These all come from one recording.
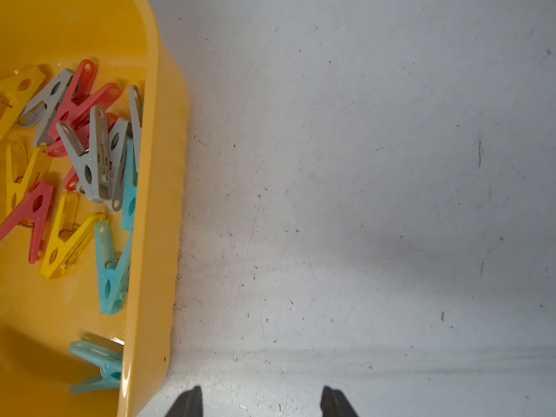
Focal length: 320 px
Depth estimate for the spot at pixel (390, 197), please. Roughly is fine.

0.19 m

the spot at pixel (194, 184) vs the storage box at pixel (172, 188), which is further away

The spot at pixel (194, 184)

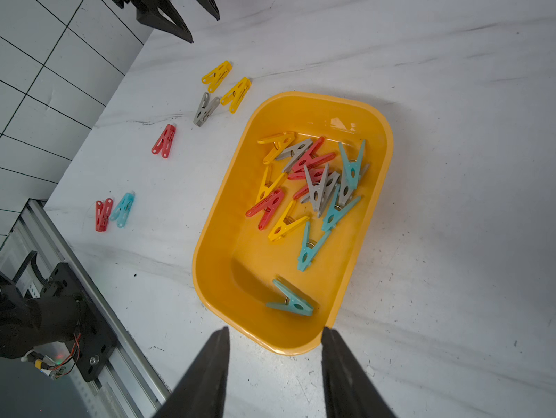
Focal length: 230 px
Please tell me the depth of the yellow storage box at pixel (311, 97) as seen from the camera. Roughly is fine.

0.27 m

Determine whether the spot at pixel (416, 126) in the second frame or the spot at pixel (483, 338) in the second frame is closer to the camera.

The spot at pixel (483, 338) in the second frame

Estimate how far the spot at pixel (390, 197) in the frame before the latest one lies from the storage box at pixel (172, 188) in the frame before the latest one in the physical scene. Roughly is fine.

0.13 m

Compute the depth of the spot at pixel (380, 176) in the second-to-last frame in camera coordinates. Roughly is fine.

0.19 m

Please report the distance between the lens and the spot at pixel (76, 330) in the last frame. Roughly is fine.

0.37 m

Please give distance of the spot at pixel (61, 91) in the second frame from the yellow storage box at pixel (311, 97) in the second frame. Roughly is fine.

0.56 m

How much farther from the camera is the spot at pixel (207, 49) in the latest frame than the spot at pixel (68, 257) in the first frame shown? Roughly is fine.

0.23 m

